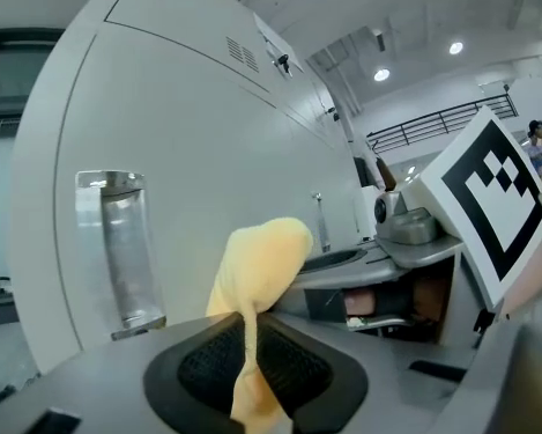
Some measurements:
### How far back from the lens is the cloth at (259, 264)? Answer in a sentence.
It's roughly 3.9 inches from the lens.

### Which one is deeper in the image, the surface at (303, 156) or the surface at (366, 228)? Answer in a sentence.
The surface at (366, 228) is more distant.

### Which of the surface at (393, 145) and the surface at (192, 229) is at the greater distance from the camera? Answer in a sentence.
The surface at (393, 145) sits farther back.

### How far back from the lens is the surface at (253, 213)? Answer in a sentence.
The camera is 7.0 inches from the surface at (253, 213).

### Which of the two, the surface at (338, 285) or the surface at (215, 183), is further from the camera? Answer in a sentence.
The surface at (215, 183) lies farther out.

